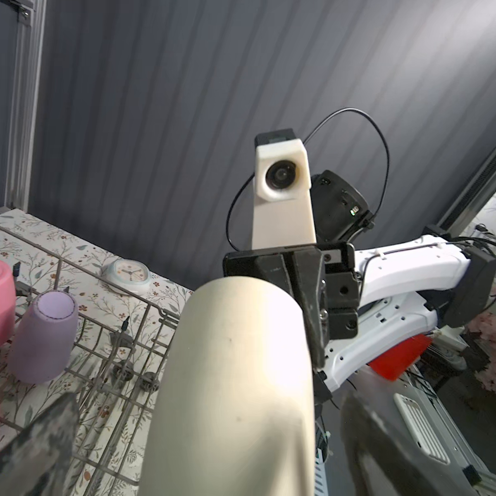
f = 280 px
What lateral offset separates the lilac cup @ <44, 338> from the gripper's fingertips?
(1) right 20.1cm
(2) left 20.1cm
(2)
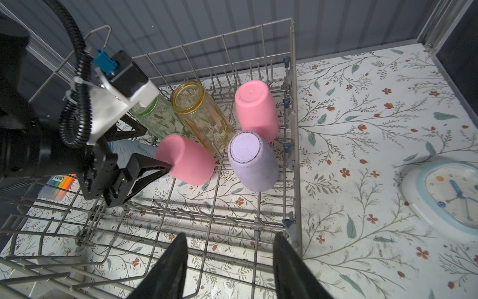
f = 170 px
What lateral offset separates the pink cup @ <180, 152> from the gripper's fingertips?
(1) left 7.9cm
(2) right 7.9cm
(1)
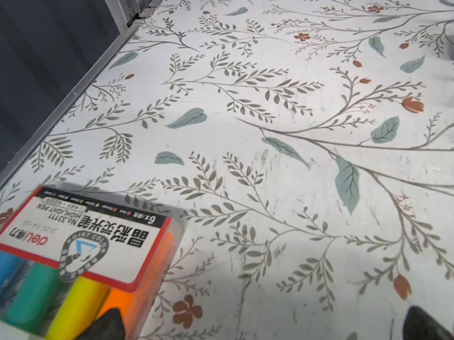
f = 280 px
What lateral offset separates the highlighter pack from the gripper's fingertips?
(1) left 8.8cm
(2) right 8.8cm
(1)
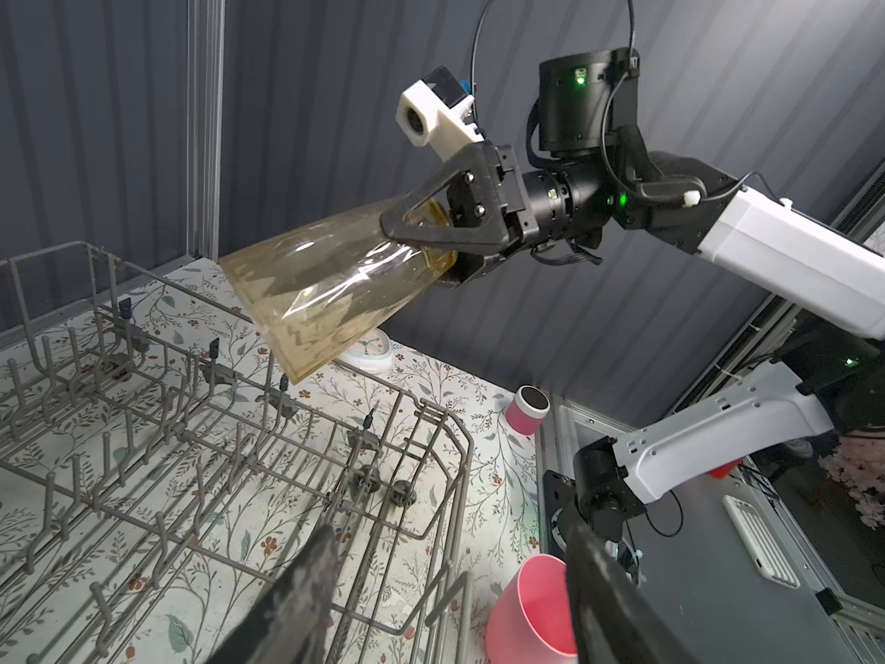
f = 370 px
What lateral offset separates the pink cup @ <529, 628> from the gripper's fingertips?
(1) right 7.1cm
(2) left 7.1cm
(1)
